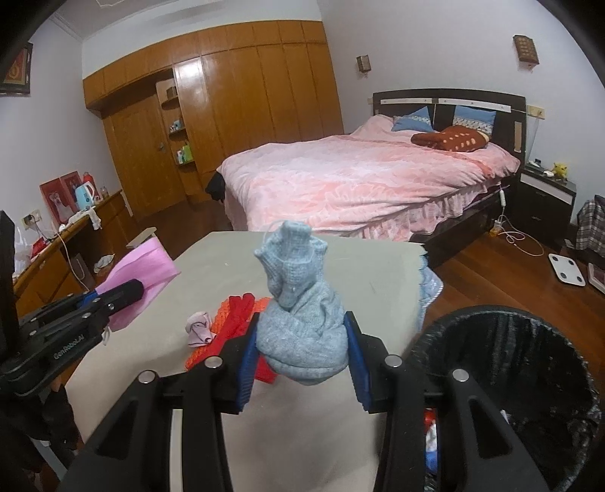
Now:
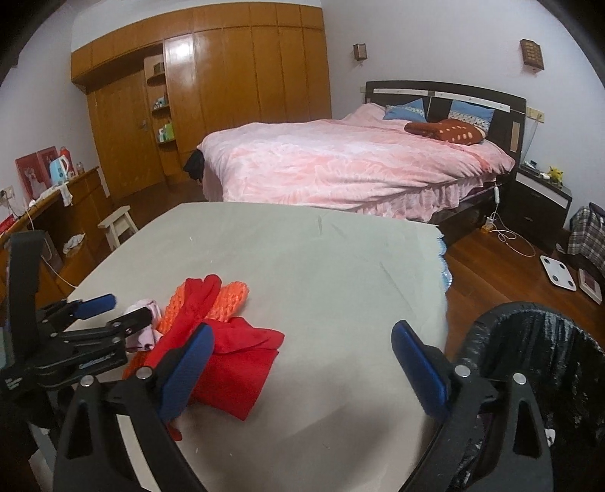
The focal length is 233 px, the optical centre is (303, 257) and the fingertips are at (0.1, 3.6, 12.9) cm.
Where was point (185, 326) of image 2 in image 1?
[233, 327]
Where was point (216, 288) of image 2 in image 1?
[251, 303]
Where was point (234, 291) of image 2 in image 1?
[265, 305]
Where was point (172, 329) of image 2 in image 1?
[222, 330]
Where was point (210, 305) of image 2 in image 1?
[248, 315]
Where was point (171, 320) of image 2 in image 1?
[220, 325]
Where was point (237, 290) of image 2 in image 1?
[266, 303]
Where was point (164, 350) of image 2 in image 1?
[220, 342]
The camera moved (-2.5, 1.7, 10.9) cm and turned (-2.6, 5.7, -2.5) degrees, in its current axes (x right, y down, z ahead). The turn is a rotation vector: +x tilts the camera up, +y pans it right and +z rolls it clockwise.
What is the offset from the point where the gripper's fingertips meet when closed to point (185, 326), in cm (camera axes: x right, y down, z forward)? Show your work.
Match in image 1: (233, 327)
Lens distortion: too large to triangulate
Depth ≈ 15.8 cm
Right of the camera ≈ -9.1 cm
Down from the camera ≈ 5.3 cm
From the fingertips = (right, down, depth) − fingertips = (-9.1, 5.3, 15.8) − (0.1, 3.6, 12.9) = (-9.2, 1.7, 2.9) cm
Between the fingers? no
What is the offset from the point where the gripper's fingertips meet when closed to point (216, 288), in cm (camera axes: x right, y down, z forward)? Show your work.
Match in image 1: (251, 303)
Lens distortion: too large to triangulate
Depth ≈ 20.6 cm
Right of the camera ≈ -8.1 cm
Down from the camera ≈ 2.9 cm
From the fingertips = (right, down, depth) − fingertips = (-8.1, 2.9, 20.6) − (0.1, 3.6, 12.9) = (-8.2, -0.7, 7.7) cm
Between the fingers? no
